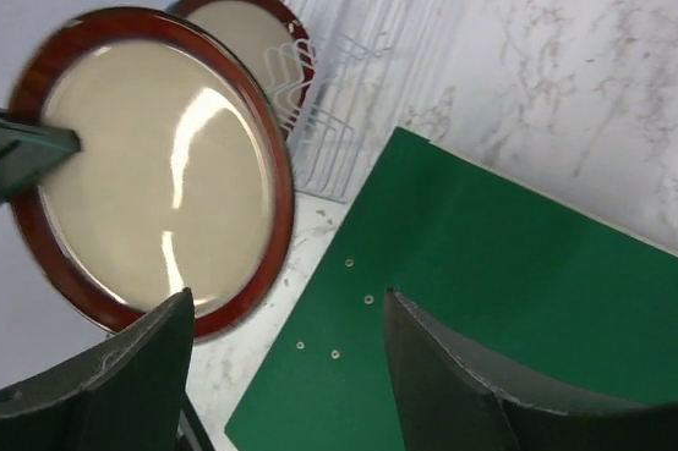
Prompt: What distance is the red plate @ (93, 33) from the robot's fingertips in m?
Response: around 0.214 meters

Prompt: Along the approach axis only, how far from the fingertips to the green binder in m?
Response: around 0.085 meters

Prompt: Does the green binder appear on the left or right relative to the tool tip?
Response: right

